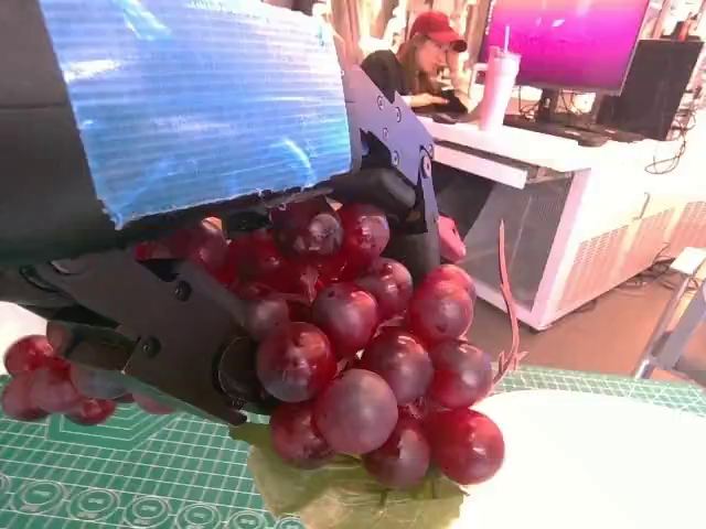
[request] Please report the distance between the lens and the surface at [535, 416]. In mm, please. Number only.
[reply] 296
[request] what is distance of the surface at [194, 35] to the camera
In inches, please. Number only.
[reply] 2.4
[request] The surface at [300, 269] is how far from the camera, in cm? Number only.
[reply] 10.9
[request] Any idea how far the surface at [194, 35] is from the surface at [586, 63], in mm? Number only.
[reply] 1711
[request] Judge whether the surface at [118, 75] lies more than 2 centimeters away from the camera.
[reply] yes
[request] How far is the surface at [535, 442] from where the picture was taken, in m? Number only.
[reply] 0.291
